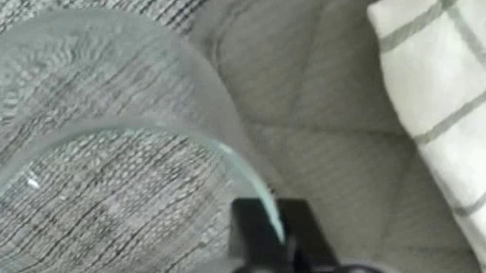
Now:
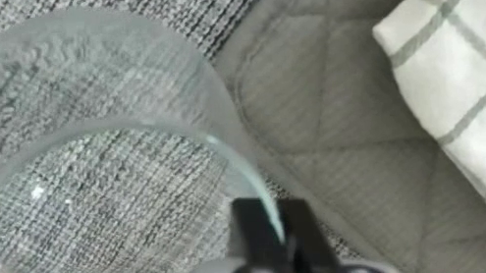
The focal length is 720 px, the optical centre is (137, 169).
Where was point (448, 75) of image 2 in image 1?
[436, 71]
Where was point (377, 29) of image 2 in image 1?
[372, 9]
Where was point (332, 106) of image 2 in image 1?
[312, 83]
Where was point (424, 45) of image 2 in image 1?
[417, 35]
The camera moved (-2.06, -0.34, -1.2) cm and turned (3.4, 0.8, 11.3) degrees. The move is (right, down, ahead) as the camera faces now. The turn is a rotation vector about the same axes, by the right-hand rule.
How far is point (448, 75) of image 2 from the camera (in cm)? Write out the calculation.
In image 1: (436, 71)
Lens distortion: small
With the camera's turn undone = (436, 71) rotated by (-3.4, -0.8, -11.3) degrees = (401, 60)
Shift in x = 401 - 448 = -47 px
Pixels from centre = 401 - 137 = 264 px
Depth = (focal length * move right - pixels from centre * move ahead) / shift = (720 * (-2.06) - 264 * (-1.2)) / (-47) = (-1483.2 - (-316.8)) / (-47) = -1166.4 / (-47) = 24.8 cm
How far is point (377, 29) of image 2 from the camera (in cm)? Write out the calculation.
In image 1: (372, 9)
Lens distortion: small
With the camera's turn undone = (372, 9) rotated by (-3.4, -0.8, -11.3) degrees = (327, 13)
Shift in x = 327 - 377 = -50 px
Pixels from centre = 327 - 137 = 190 px
Depth = (focal length * move right - pixels from centre * move ahead) / shift = (720 * (-2.06) - 190 * (-1.2)) / (-50) = (-1483.2 - (-228)) / (-50) = -1255.2 / (-50) = 25.1 cm
